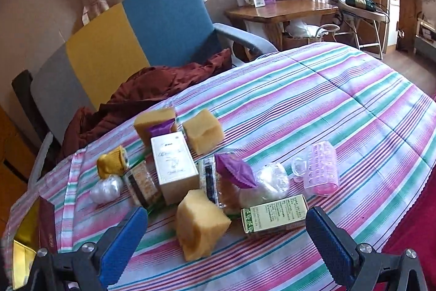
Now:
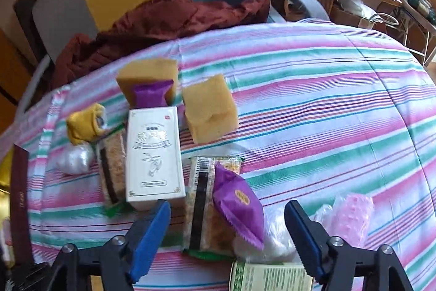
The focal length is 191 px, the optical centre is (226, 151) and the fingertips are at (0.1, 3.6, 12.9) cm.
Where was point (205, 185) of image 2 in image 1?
[210, 173]
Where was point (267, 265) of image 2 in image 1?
[266, 203]
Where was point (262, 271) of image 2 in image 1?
[263, 207]
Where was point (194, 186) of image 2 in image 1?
[203, 175]
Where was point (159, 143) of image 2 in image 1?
[175, 151]
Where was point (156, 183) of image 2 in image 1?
[178, 170]
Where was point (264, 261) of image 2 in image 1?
[263, 202]
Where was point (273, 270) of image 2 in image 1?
[272, 204]
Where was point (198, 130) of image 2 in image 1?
[198, 143]
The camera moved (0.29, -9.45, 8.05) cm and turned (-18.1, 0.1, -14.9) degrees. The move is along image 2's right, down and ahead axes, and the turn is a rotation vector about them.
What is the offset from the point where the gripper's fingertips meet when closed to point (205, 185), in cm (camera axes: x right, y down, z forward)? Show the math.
Same point in image 1: (210, 173)
Lens distortion: small
With the camera's turn undone = (210, 173) rotated by (18.1, -0.1, 14.9) degrees = (212, 108)
Disparity in y = 108 - 185 = -77 px
Pixels from centre = 108 - 151 = -43 px
Depth = (focal length * move down - pixels from centre * move ahead) / disparity = (191 * (-9.45) - (-43) * 8.05) / (-77) = (-1804.95 - (-346.15)) / (-77) = -1458.8 / (-77) = 18.9 cm
Right of the camera = (x - centre x) * depth / focal length = (205 - 226) * 18.9 / 191 = -2.1 cm
Down from the camera = (y - centre y) * depth / focal length = (185 - 151) * 18.9 / 191 = 3.4 cm
From the fingertips = (right, down, depth) - fingertips = (-2.1, 3.4, 18.9) - (0.1, 3.6, 12.9) = (-2.2, -0.2, 6.0) cm
Would closing now pinch that exact spot? no
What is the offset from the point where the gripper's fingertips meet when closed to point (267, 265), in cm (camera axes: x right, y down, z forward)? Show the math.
Same point in image 1: (266, 203)
Lens distortion: too large to triangulate
Depth by eye ~ 13.8 cm
Right of the camera ~ 3.5 cm
Down from the camera ~ 9.7 cm
From the fingertips = (right, down, depth) - fingertips = (3.5, 9.7, 13.8) - (0.1, 3.6, 12.9) = (3.4, 6.1, 0.9) cm
Would closing now pinch that exact spot? no
